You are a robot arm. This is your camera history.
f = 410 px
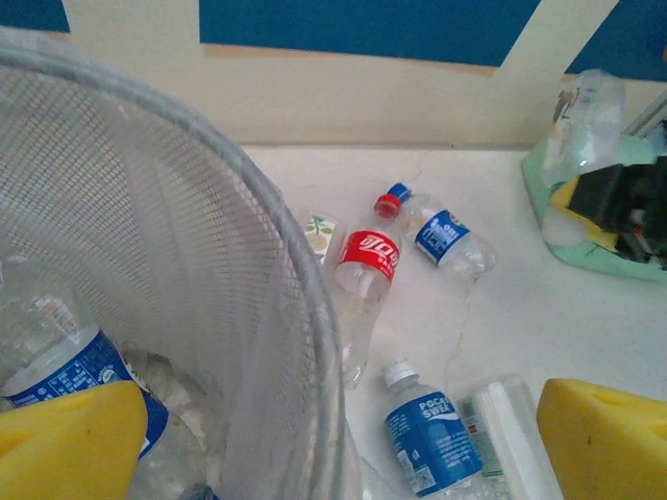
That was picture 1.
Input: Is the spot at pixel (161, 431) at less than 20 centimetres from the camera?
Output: No.
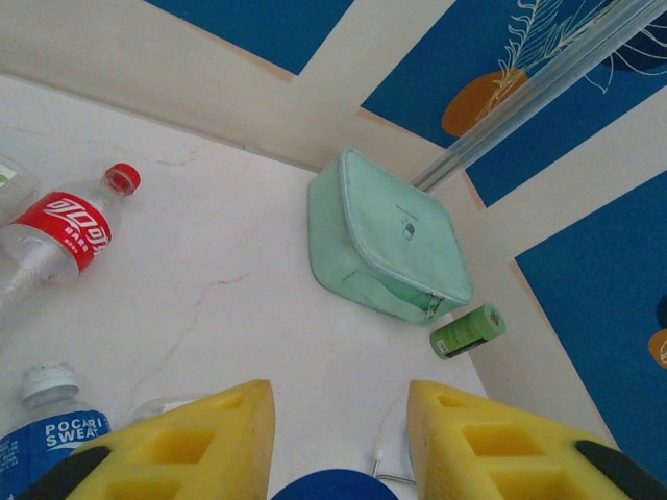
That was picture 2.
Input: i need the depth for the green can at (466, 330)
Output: Close to 60.7 centimetres.
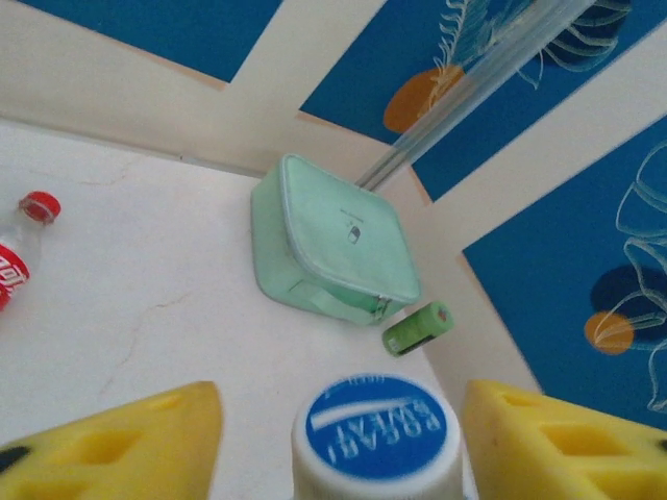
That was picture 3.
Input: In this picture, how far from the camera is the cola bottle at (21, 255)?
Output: Its depth is about 33.3 centimetres.
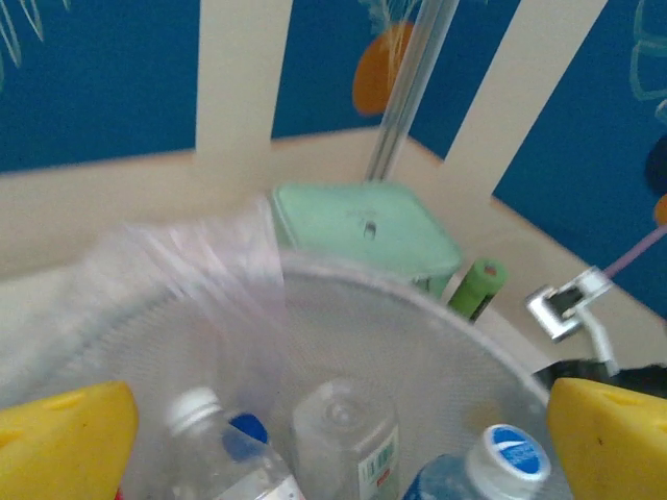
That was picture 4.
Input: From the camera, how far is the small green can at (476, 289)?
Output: Maybe 57.2 centimetres.
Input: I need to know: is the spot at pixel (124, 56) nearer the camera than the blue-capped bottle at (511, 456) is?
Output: No.
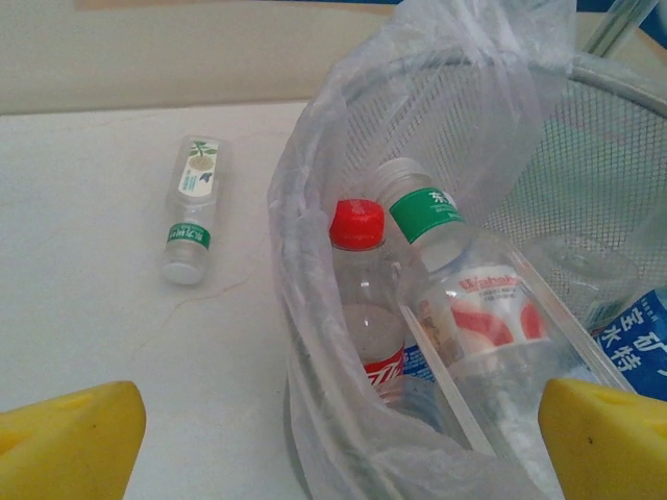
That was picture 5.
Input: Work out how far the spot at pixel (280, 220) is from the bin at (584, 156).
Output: Just about 22.1 centimetres.
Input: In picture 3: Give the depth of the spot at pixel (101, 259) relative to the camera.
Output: Approximately 43.3 centimetres.
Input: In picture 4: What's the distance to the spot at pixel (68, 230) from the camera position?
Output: Approximately 53.4 centimetres.
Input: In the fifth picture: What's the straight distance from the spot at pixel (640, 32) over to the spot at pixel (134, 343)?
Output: 86.9 centimetres
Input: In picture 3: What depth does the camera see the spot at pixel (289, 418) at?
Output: About 47.4 centimetres from the camera.
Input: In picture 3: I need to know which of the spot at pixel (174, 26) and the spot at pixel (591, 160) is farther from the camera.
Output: The spot at pixel (591, 160), I'd say.
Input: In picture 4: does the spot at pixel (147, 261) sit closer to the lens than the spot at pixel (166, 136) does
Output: Yes.
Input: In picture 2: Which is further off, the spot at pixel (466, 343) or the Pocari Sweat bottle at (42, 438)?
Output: Farther: the spot at pixel (466, 343)
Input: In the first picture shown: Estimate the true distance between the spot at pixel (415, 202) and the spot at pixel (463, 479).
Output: Roughly 31.0 centimetres.
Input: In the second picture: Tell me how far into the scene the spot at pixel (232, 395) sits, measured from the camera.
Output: About 8.4 centimetres from the camera.
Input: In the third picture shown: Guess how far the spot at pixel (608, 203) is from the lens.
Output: Depth: 60.6 centimetres.
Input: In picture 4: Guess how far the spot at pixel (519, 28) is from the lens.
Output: 59.8 centimetres from the camera.
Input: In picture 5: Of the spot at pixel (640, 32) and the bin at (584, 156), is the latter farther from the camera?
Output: No.
